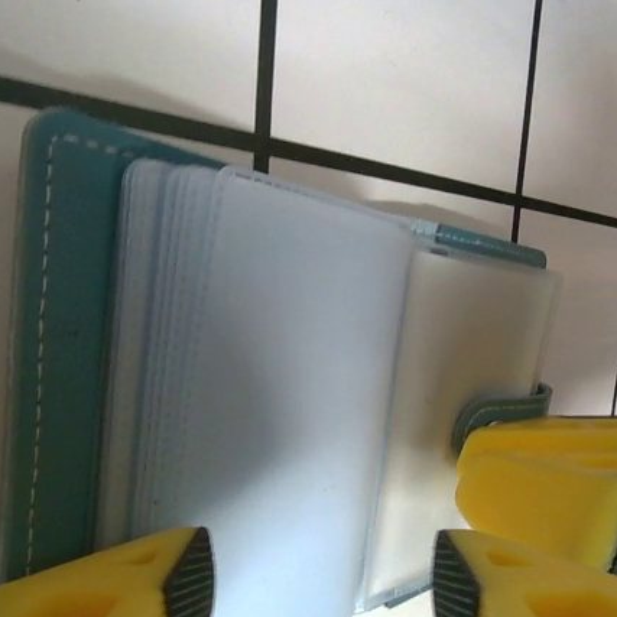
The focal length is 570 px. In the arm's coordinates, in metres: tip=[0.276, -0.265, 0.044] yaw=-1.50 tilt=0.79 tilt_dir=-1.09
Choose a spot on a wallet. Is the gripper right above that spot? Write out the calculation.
Wallet: pixel (257, 359)
Where the gripper would land: (258, 518)
Offset right in the image ≈ -0.001 m
Offset up in the image ≈ 0.030 m
Image right, in the arm's axes = (cos(yaw), sin(yaw)) = (cos(-1.50), sin(-1.50)) = (0.071, -0.997)
Image up, in the arm's axes = (-sin(yaw), cos(yaw)) = (0.997, 0.071)
Move = offset right × image right + offset up × image up = -0.001 × (0.071, -0.997) + 0.030 × (0.997, 0.071) = (0.030, 0.003) m
New position = tip + move = (0.276, -0.265) + (0.030, 0.003) = (0.306, -0.262) m
Length of the move = √(0.030² + 0.003²) = 0.030 m
Lined up (within 0.02 m)? 0.030 ≥ 0.02, so no
